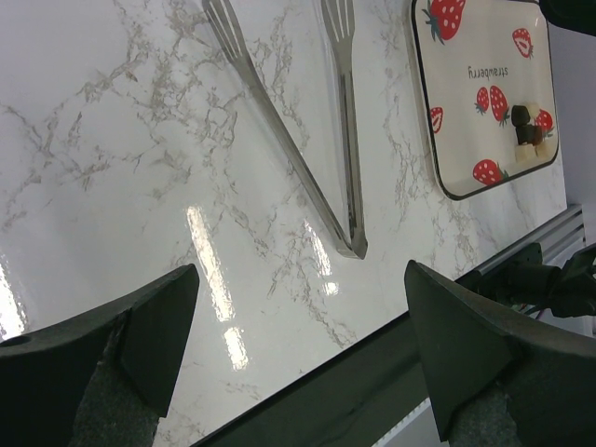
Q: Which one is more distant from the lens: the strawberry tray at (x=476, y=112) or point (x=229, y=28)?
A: the strawberry tray at (x=476, y=112)
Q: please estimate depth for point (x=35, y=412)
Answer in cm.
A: 6.1 cm
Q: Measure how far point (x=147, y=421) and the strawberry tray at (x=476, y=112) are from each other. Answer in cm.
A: 55.1 cm
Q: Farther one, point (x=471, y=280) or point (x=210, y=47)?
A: point (x=471, y=280)
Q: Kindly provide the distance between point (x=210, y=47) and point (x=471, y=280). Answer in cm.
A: 44.5 cm
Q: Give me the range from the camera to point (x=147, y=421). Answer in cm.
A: 10.1 cm
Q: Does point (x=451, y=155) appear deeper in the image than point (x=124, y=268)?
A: yes
